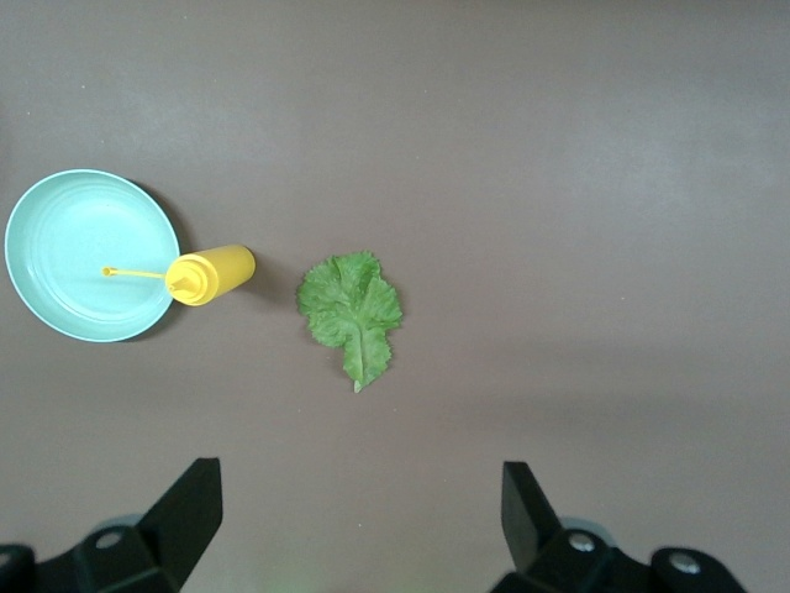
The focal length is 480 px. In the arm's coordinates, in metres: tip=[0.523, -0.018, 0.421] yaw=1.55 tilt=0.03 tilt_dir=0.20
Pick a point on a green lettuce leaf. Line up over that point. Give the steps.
Green lettuce leaf: at (351, 309)
Spot straight below the gripper: (383, 298)
Offset right in the picture ≈ -0.039 m
Offset up in the picture ≈ -0.013 m
Picture right, in the arm's axes = (cos(yaw), sin(yaw)) = (cos(1.55), sin(1.55)) = (0.021, 1.000)
Picture up, in the arm's axes = (-sin(yaw), cos(yaw)) = (-1.000, 0.021)
Move = offset right × picture right + offset up × picture up = -0.039 × (0.021, 1.000) + (-0.013) × (-1.000, 0.021) = (0.012, -0.039) m
Target = tip + move = (0.523, -0.018) + (0.012, -0.039) = (0.535, -0.057) m
Distance to move = √(0.012² + (-0.039)²) = 0.041 m
Lined up to begin with (within 0.02 m)? 0.041 ≥ 0.02, so no
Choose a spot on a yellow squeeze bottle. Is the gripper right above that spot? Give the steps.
Yellow squeeze bottle: at (210, 273)
Spot straight below the gripper: (383, 298)
Offset right in the picture ≈ -0.155 m
Offset up in the picture ≈ 0.045 m
Picture right, in the arm's axes = (cos(yaw), sin(yaw)) = (cos(1.55), sin(1.55)) = (0.021, 1.000)
Picture up, in the arm's axes = (-sin(yaw), cos(yaw)) = (-1.000, 0.021)
Move = offset right × picture right + offset up × picture up = -0.155 × (0.021, 1.000) + 0.045 × (-1.000, 0.021) = (-0.048, -0.154) m
Target = tip + move = (0.523, -0.018) + (-0.048, -0.154) = (0.475, -0.172) m
Distance to move = √((-0.048)² + (-0.154)²) = 0.161 m
Lined up (within 0.02 m)? 0.161 ≥ 0.02, so no
